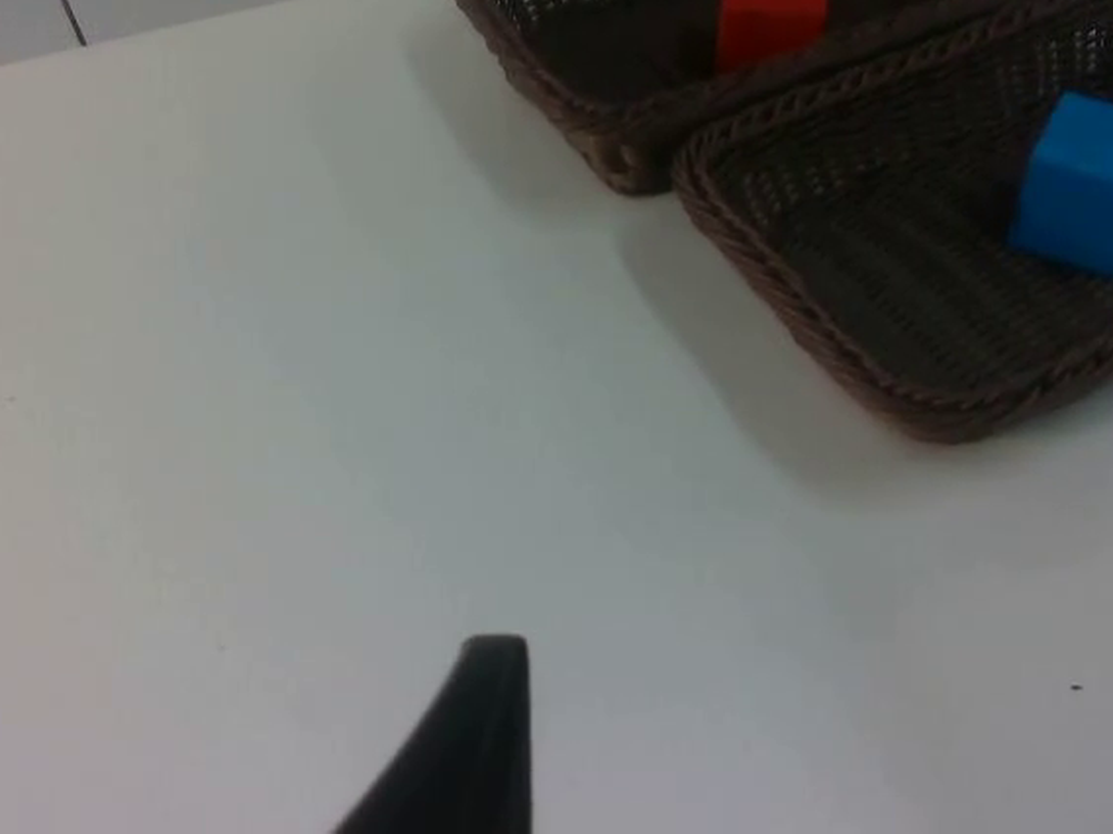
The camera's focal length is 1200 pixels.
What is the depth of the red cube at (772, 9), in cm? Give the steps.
Actual size ≈ 5.1 cm
Opposite edges: (720, 9), (827, 9)
Apparent size = 827 - 720 = 107 px
Distance from the camera = focal length × actual size / apparent size = 1200 × 5.1 / 107 = 57.2 cm
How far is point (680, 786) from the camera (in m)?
0.404
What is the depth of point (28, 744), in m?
0.432
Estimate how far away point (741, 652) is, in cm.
43.3
